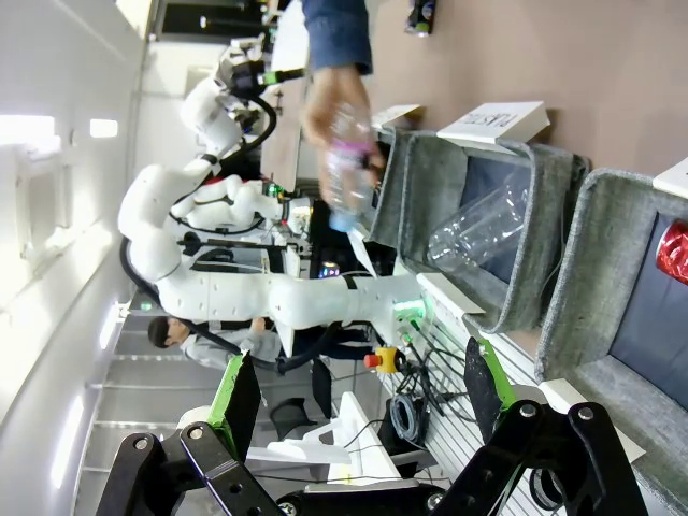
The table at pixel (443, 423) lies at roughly 0.9 m from the camera.
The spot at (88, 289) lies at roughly 3.5 m from the camera.
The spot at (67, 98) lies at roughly 2.6 m from the camera.
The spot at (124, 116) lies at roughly 4.3 m from the camera.
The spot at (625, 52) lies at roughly 0.3 m from the camera.
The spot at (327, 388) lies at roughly 2.7 m from the camera.
